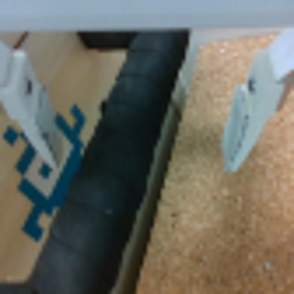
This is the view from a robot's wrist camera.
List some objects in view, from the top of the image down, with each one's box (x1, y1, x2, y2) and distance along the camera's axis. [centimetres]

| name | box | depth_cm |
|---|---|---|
| wooden board | [0, 32, 126, 284] | 24.7 |
| black foam tube | [32, 32, 189, 294] | 13.4 |
| cork board | [136, 35, 294, 294] | 29.1 |

